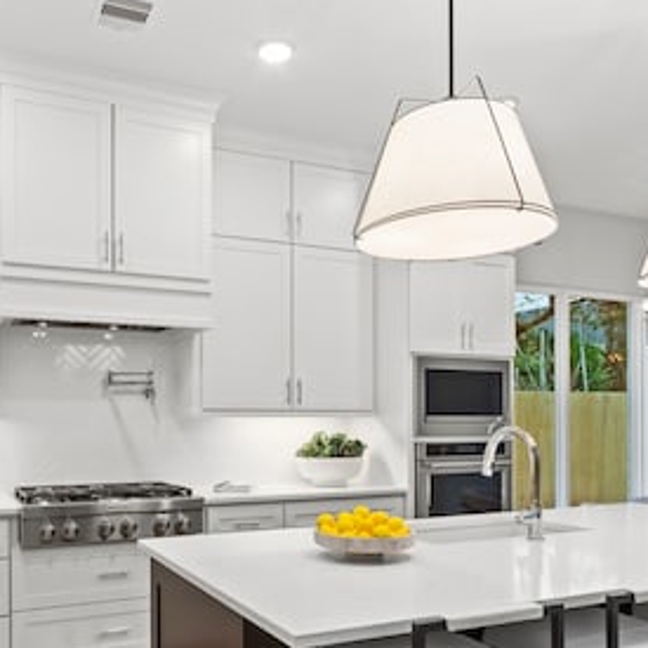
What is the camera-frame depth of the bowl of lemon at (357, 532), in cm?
212.0
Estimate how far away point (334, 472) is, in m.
4.389
